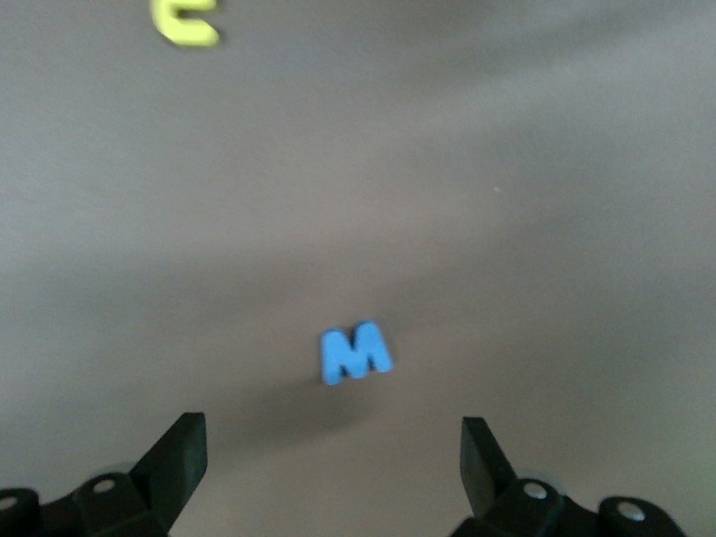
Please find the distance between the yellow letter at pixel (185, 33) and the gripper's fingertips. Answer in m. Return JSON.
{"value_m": 0.180}

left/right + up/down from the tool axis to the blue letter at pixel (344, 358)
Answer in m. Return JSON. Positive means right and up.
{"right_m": 0.001, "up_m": 0.010}

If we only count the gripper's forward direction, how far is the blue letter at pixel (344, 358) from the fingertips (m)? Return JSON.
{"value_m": 0.072}

